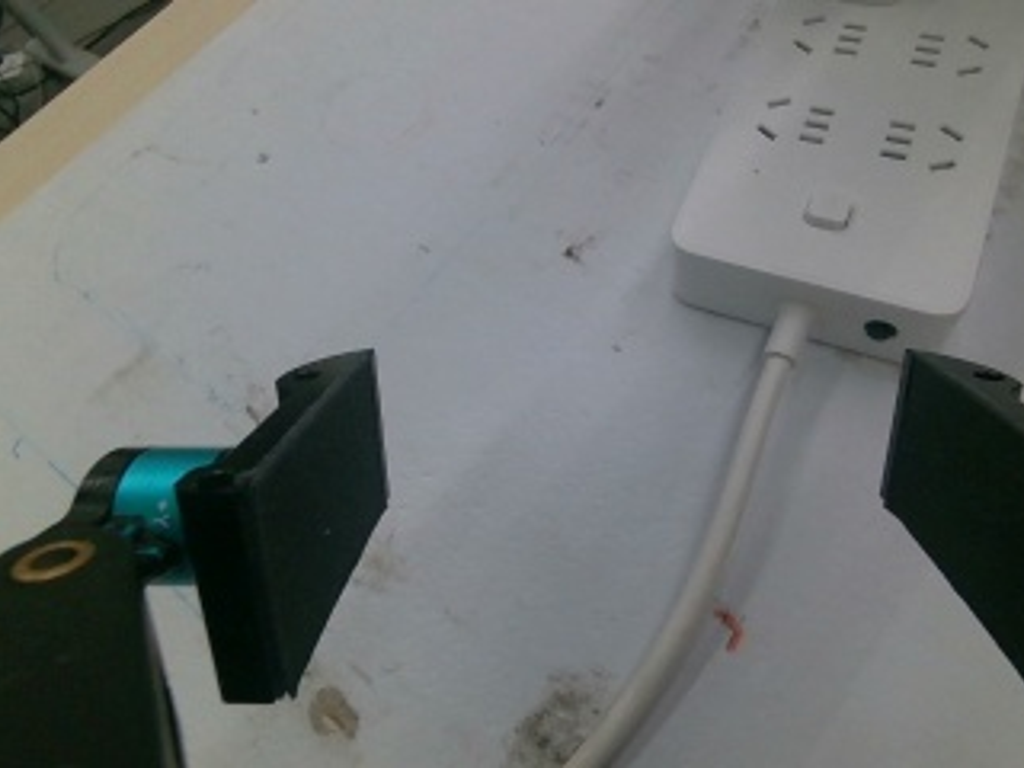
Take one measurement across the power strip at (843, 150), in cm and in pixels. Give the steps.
Actual size: about 8.3 cm
Edges: (726, 121), (993, 188)
Size in the image = sqrt((993 - 726)^2 + (188 - 121)^2) = 275 px
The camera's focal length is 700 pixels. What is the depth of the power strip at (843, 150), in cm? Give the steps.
Distance from the camera = focal length * actual size / size in the image = 700 * 8.3 / 275 = 21.1 cm
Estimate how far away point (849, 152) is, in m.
0.217
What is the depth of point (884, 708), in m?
0.174
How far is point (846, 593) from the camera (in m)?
0.187
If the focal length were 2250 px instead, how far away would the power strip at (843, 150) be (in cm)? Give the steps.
Distance from the camera = focal length * actual size / size in the image = 2250 * 8.3 / 275 = 67.9 cm
